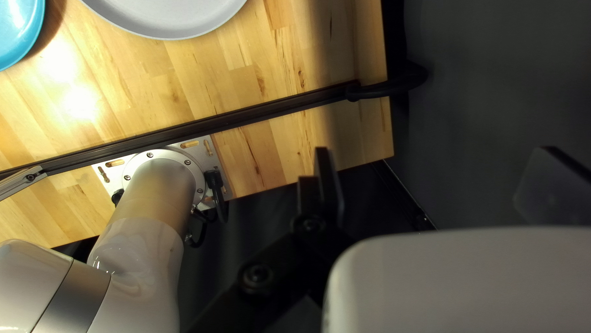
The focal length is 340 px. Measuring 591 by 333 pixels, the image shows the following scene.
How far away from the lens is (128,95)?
0.470 meters

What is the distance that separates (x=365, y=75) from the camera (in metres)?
0.501

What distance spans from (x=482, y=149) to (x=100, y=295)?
0.484 meters

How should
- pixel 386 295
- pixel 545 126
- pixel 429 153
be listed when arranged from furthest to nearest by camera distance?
pixel 429 153
pixel 545 126
pixel 386 295

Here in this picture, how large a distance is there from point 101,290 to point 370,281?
0.955 feet

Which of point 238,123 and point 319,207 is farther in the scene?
point 238,123

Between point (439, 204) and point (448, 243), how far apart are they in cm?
61.9

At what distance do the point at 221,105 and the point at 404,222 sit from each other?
0.482 m

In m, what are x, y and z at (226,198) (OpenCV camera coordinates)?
(-0.118, 0.055, 0.576)

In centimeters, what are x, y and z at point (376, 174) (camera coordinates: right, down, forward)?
(20.8, 2.2, 87.4)

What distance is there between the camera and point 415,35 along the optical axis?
551 millimetres

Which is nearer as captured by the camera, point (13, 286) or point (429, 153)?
point (13, 286)

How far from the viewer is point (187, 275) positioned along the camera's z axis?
2.431 ft

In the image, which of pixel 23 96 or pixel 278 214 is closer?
pixel 23 96

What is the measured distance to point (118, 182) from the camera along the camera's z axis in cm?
52.5

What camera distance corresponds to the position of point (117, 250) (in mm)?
357

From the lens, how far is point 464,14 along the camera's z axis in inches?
16.85

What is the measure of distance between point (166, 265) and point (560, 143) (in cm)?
42.1

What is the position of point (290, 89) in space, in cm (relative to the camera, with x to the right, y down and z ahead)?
(-0.8, -11.4, 49.8)

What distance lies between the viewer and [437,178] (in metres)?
0.625

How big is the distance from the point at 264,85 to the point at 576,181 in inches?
16.40

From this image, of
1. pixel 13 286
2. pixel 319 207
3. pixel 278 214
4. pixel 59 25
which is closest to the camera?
pixel 319 207

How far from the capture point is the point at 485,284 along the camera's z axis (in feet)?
0.219
